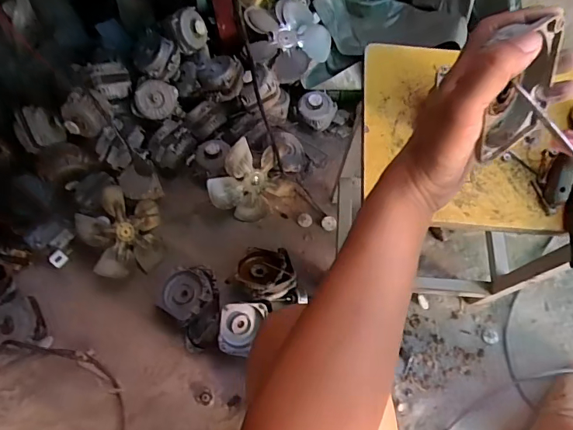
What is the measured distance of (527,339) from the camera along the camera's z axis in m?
0.840

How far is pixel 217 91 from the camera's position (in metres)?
0.871

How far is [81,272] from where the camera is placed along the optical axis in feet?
2.837

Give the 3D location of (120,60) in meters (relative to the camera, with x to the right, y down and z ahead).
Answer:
(-0.342, -0.318, 0.892)

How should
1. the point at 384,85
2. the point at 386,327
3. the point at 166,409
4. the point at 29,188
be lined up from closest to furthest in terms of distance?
the point at 386,327 → the point at 384,85 → the point at 166,409 → the point at 29,188

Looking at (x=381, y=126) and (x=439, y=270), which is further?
(x=439, y=270)

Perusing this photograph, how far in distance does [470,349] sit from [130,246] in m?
0.680

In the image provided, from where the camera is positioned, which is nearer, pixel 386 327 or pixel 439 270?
pixel 386 327

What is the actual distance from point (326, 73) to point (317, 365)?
848 mm

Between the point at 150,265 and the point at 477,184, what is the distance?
64.3 centimetres

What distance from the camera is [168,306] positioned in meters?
0.784

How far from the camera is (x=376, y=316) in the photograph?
11.03 inches

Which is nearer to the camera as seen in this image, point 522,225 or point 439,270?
point 522,225

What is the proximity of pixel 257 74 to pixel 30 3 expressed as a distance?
0.508 meters

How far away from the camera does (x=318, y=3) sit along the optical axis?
0.977 m

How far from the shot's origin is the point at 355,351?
27.6 centimetres

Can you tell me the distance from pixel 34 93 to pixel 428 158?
0.868m

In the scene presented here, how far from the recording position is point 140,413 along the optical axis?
762 mm

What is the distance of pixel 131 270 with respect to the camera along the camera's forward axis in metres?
0.835

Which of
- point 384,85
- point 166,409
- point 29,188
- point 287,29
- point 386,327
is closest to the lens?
point 386,327

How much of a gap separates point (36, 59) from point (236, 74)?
38.7 cm

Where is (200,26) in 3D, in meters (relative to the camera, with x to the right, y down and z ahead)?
(-0.176, -0.389, 0.889)

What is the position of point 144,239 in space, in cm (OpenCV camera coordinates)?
(-28.0, 4.8, 85.3)
